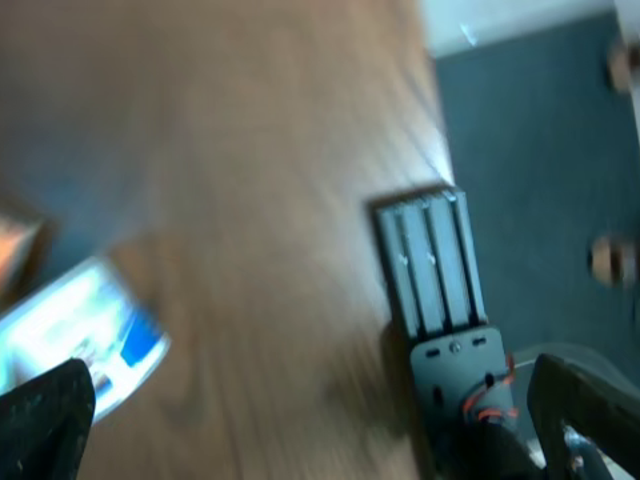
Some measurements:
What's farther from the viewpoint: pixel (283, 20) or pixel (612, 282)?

Pixel (612, 282) is the farther one.

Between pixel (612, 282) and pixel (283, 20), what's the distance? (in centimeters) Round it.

I get 32 centimeters.

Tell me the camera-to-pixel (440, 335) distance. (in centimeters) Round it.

About 33 centimeters from the camera.

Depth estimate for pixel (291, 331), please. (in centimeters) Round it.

Around 34 centimeters.

